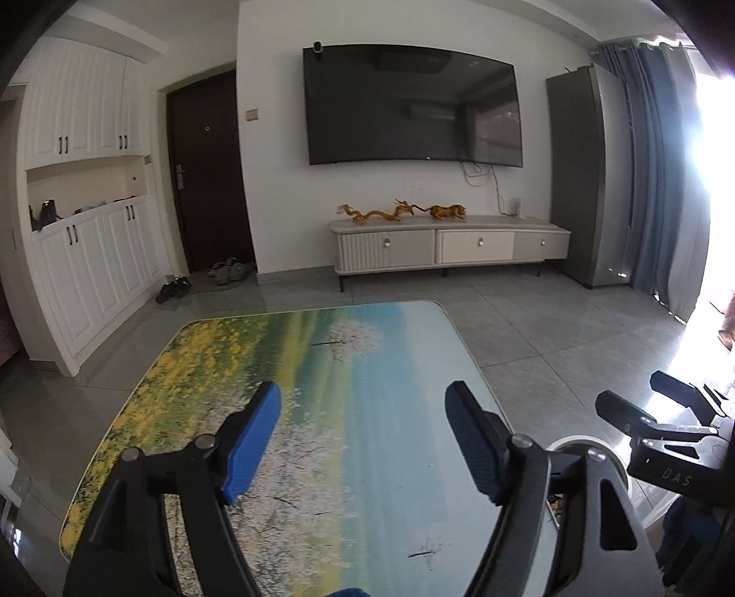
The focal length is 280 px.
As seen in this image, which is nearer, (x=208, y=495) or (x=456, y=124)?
(x=208, y=495)

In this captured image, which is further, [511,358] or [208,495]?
[511,358]

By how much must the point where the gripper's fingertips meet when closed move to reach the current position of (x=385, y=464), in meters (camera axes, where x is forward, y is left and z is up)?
(0.133, -0.023, -0.128)

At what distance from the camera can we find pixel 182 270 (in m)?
2.418

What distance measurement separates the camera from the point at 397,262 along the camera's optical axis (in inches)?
68.32

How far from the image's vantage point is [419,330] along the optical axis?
48.7 cm

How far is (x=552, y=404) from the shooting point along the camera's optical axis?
0.811 m

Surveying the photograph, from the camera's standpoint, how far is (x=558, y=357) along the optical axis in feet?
3.383

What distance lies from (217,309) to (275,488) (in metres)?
1.725

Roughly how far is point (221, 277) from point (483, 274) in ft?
6.799

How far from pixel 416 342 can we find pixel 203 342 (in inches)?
16.05

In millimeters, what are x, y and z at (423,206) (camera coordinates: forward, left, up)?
(1844, -414, 716)

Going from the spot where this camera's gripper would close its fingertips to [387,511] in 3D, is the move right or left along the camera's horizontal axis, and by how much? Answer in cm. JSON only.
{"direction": "right", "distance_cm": 2.2}

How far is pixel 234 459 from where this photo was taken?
66 mm

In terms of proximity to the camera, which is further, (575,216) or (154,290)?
(154,290)

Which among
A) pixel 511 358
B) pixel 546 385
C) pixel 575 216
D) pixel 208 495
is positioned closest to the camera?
pixel 208 495

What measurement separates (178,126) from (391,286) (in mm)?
2574

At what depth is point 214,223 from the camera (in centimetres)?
236.2

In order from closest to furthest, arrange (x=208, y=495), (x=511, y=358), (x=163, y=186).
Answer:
(x=208, y=495) → (x=511, y=358) → (x=163, y=186)

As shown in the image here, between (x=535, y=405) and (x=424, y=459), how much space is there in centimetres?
80.5

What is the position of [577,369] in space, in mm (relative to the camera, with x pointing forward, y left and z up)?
(943, -926, -260)

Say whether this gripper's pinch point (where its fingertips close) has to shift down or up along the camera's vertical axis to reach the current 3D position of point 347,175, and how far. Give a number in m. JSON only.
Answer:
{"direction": "up", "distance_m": 0.917}

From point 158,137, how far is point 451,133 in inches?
101.86

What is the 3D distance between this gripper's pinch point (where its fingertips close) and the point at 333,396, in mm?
249

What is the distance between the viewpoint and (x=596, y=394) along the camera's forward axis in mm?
794

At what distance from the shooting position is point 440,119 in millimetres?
1529

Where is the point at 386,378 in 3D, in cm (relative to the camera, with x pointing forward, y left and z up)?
(38.7, -3.1, -9.7)
